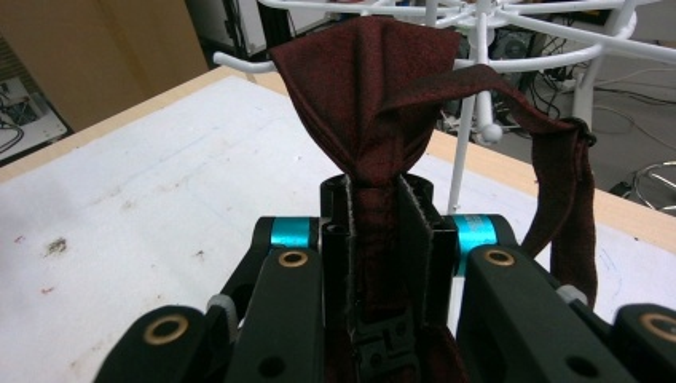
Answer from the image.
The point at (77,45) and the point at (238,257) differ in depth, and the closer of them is the point at (238,257).
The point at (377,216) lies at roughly 104 mm from the camera.
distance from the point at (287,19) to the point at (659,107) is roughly 1598 mm
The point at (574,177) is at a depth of 95 mm.
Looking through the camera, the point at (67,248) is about 341 mm away.
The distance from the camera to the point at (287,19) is 1273 mm.
